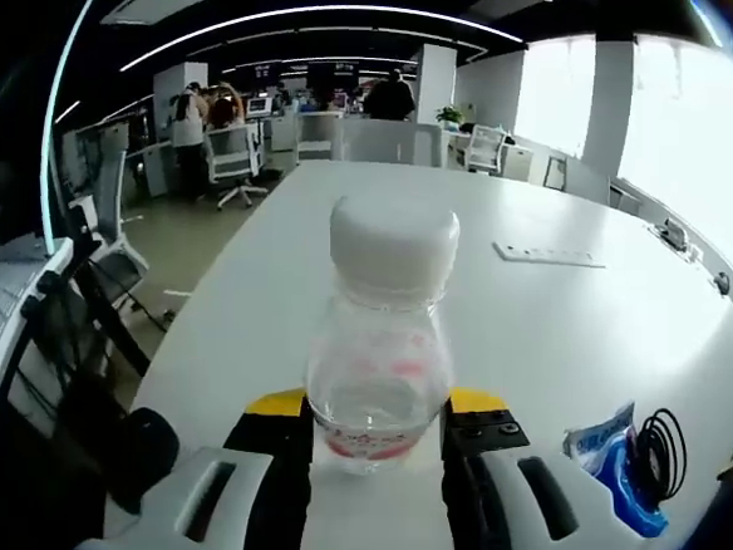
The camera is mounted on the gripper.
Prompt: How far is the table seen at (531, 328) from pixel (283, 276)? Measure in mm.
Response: About 311 millimeters, straight-line.

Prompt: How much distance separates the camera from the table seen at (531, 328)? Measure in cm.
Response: It's 26.5 centimeters away.

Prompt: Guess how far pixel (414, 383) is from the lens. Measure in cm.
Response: Pixel (414, 383) sits about 7.8 centimeters away.

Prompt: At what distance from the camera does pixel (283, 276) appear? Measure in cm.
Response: 32.4 centimeters from the camera.

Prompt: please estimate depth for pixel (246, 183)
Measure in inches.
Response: Roughly 103.7 inches from the viewpoint.

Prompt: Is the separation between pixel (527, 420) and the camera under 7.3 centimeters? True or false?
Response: False.

